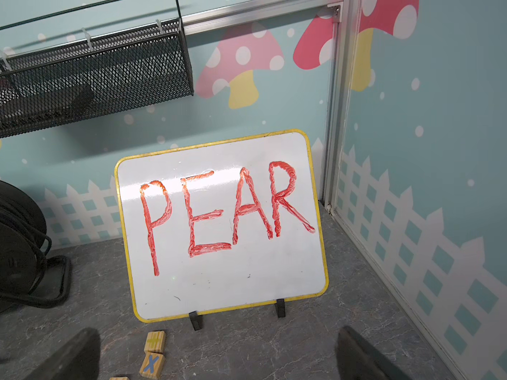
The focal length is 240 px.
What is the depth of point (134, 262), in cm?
43.4
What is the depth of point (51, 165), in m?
0.61
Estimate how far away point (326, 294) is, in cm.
45.4
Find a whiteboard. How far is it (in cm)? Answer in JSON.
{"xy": [208, 271], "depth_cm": 43.6}
